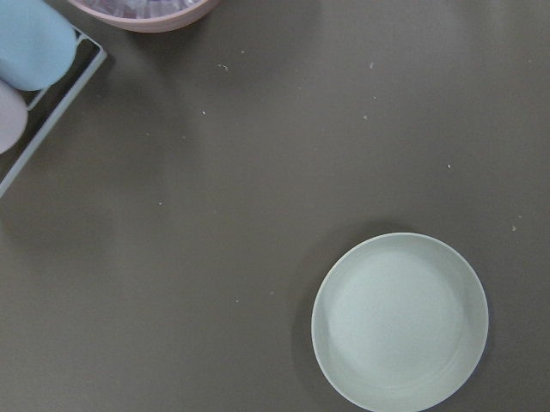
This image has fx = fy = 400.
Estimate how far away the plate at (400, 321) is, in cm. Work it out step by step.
Physical size: about 18.8 cm
Edge pixels: (311, 322), (488, 322)
Size in the image = 488 - 311 = 177 px
Distance = focal length * physical size / size in the image = 400 * 18.8 / 177 = 42.5 cm
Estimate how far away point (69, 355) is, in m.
0.424
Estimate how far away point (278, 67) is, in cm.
43.9
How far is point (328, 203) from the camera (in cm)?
43.7
